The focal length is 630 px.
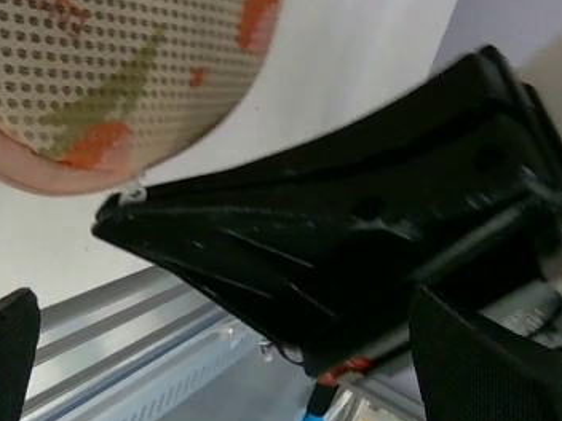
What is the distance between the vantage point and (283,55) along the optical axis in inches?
14.62

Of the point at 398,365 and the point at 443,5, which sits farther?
the point at 443,5

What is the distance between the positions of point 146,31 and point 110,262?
0.177 m

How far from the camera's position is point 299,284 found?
195 millimetres

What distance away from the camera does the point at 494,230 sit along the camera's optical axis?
16.3 centimetres

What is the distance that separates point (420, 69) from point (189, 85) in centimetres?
55.3

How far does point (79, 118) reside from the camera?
0.137 meters

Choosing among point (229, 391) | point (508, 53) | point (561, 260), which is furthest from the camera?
point (508, 53)

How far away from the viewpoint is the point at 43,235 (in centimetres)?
24.8

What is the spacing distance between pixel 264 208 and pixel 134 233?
39mm

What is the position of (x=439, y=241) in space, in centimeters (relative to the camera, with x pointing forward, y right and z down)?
(17.0, 4.2, 0.8)

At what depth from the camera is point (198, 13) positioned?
16.2cm

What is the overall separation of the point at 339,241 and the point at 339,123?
356mm

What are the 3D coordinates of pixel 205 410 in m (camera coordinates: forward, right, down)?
(0.538, -0.066, 0.174)

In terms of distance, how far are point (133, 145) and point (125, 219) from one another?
0.033 m

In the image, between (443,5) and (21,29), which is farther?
(443,5)

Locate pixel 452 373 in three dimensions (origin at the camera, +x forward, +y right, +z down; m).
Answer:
(0.120, 0.032, 0.031)

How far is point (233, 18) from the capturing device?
0.568 feet

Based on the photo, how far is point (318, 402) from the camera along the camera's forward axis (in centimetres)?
98.9

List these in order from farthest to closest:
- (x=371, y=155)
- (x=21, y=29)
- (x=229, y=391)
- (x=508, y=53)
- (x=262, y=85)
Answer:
(x=508, y=53) > (x=229, y=391) > (x=262, y=85) > (x=371, y=155) > (x=21, y=29)

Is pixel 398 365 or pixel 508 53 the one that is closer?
pixel 398 365

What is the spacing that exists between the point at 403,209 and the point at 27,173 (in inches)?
3.77

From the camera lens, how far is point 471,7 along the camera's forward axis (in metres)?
0.762
